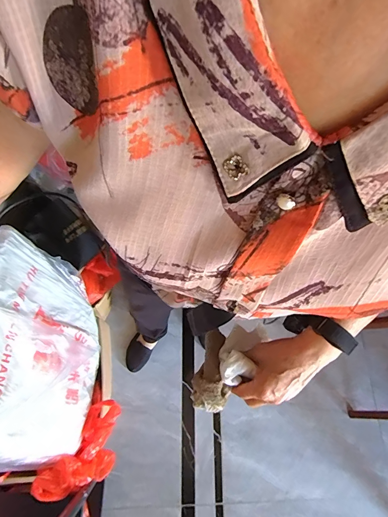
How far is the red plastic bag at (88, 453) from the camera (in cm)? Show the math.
Opposite edges: (118, 404), (39, 501)
Real span ~ 30.8 cm
Apparent span = sqrt((118 - 39)**2 + (501 - 404)**2) = 125 px
Focal length ~ 330 px
Distance = focal length * real span / apparent span = 330 * 30.8 / 125 = 81.3 cm
